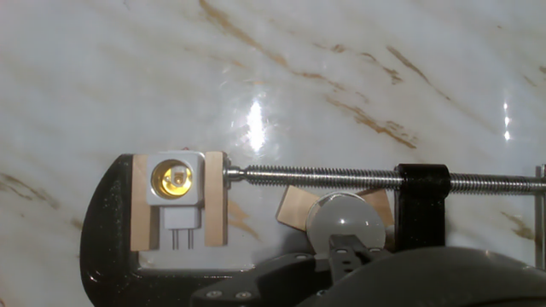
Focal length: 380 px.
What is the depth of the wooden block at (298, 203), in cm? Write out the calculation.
Physical size ≈ 3.0 cm
Edges: (290, 226), (303, 190)
Size in the image = √((303 - 290)² + (226 - 190)²) = 38 px
Depth = focal length · physical size / size in the image = 380 · 3.0 / 38 = 30.0 cm
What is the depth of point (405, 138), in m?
0.34
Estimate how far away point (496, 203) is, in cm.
33.9
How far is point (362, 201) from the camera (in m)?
0.25
